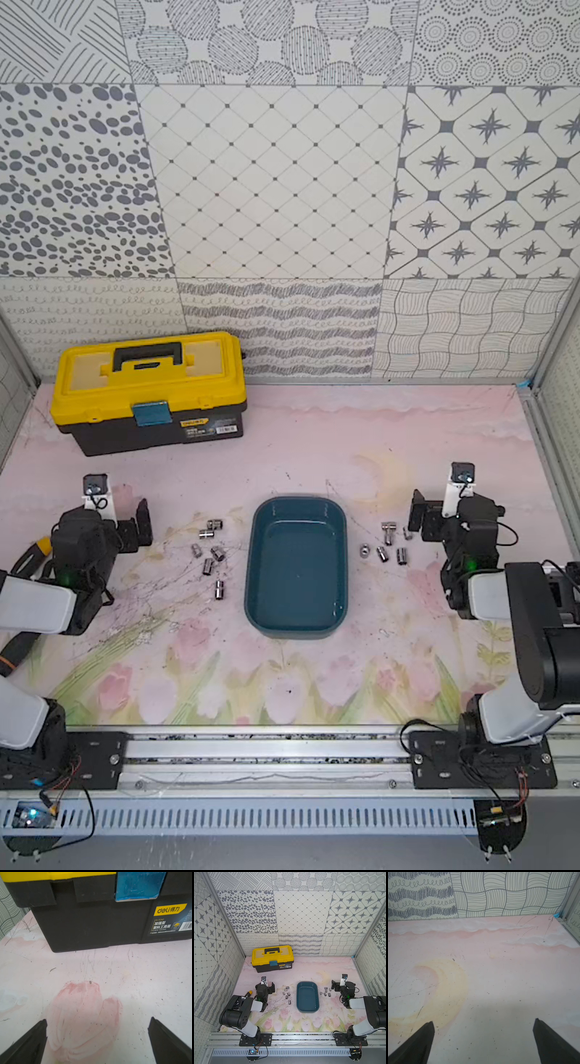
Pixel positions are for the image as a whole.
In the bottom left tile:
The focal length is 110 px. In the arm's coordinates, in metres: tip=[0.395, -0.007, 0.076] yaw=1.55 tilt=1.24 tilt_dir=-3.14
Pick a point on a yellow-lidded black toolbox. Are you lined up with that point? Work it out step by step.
Yellow-lidded black toolbox: pixel (88, 921)
Going straight down, the gripper lands at: (101, 1042)
Gap right in the picture ≈ -0.017 m
Gap up in the picture ≈ 0.156 m
Picture right, in the arm's axes = (cos(yaw), sin(yaw)) = (cos(1.55), sin(1.55)) = (0.021, 1.000)
Picture up, in the arm's axes = (-sin(yaw), cos(yaw)) = (-1.000, 0.021)
Move = gap right × picture right + gap up × picture up = -0.017 × (0.021, 1.000) + 0.156 × (-1.000, 0.021) = (-0.156, -0.014) m
Goal = tip + move = (0.395, -0.007) + (-0.156, -0.014) = (0.239, -0.021) m
Distance to move = √((-0.156)² + (-0.014)²) = 0.157 m
Lined up (within 0.02 m)? 0.157 ≥ 0.02, so no
